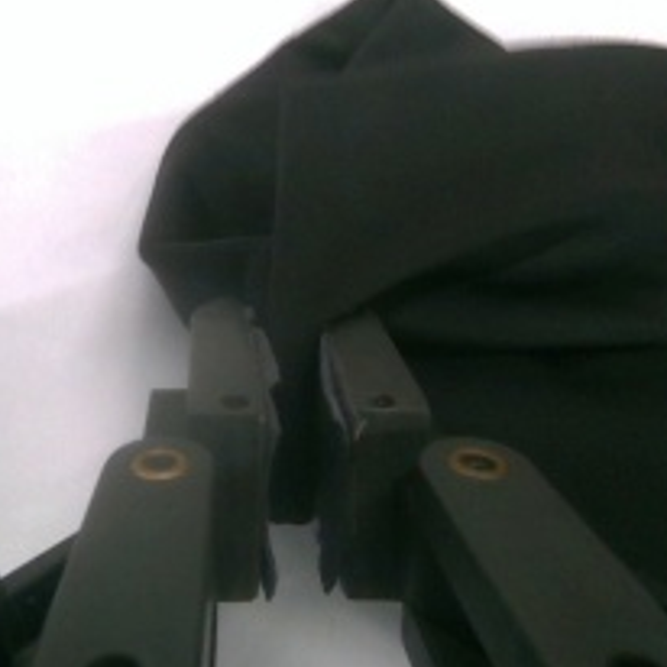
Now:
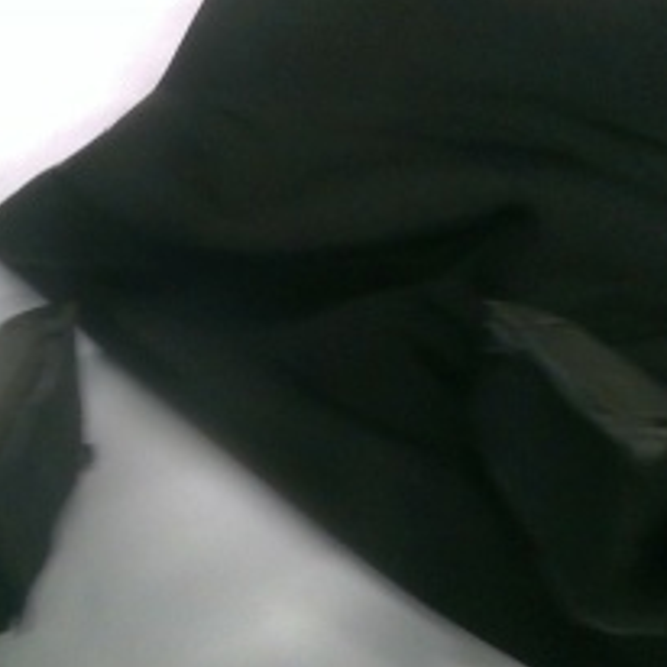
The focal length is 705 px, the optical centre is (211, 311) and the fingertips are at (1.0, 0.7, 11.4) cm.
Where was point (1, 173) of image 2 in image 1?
[0, 278]
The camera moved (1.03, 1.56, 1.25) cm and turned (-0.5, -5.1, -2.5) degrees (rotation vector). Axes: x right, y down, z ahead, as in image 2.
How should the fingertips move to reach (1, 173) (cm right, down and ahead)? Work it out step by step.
Match in image 1: (0, 278)
Lens distortion: small
With the camera's turn undone = (0, 278) rotated by (0.5, 5.1, 2.5) degrees = (68, 265)
Disparity in y = 265 - 173 = 92 px
Pixels from centre = 265 - 311 = -46 px
Depth = (focal length * move down - pixels from centre * move ahead) / disparity = (705 * 1.56 - (-46) * 1.25) / 92 = (1099.8 - (-57.5)) / 92 = 1157.3 / 92 = 12.6 cm
Right of the camera = (x - centre x) * depth / focal length = (1 - 211) * 12.6 / 705 = -3.8 cm
Down from the camera = (y - centre y) * depth / focal length = (173 - 311) * 12.6 / 705 = -2.5 cm
Offset = (right, down, depth) - fingertips = (-3.8, -2.5, 12.6) - (1.0, 0.7, 11.4) = (-4.8, -3.2, 1.2) cm
Is that point where the fingertips would close? no
